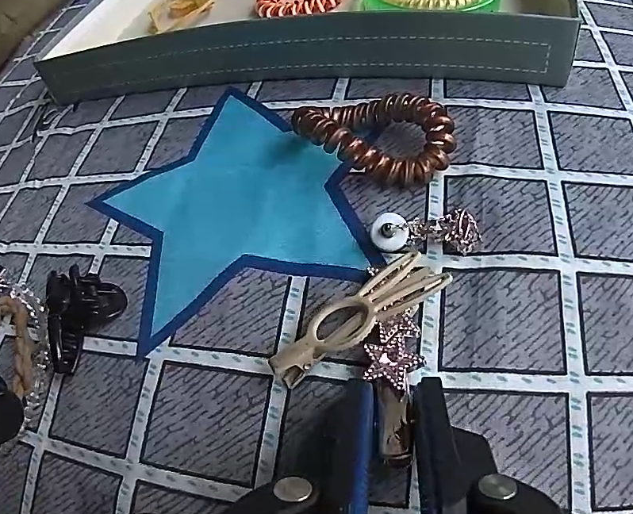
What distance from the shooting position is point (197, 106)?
225 mm

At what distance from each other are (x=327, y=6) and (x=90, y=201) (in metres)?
0.160

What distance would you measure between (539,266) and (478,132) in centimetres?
6.4

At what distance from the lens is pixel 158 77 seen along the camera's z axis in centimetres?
23.5

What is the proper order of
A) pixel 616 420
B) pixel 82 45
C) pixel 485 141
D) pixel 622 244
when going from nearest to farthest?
pixel 616 420
pixel 622 244
pixel 485 141
pixel 82 45

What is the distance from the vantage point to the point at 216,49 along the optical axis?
0.695ft

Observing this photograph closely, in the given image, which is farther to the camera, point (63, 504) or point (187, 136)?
point (187, 136)

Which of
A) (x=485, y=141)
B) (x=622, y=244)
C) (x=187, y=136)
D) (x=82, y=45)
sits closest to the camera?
(x=622, y=244)

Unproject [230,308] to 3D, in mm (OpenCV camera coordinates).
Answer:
(-28, 17, 156)

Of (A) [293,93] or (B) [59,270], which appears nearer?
(B) [59,270]

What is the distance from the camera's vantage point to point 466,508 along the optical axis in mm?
73

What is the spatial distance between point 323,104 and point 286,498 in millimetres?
167

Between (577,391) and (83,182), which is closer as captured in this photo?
(577,391)

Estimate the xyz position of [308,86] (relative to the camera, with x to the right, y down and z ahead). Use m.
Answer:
(-0.005, -0.078, 0.216)

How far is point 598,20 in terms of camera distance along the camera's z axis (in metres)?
0.215

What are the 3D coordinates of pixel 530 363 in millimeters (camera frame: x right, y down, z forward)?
(59, 30, 125)

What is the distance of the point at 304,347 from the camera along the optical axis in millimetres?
136

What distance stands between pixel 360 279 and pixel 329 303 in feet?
0.054

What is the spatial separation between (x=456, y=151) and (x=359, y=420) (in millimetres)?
114

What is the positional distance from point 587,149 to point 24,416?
0.751 feet

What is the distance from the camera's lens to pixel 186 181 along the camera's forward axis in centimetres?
19.7

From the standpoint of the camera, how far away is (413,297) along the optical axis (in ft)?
0.462

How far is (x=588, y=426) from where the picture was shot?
111 mm
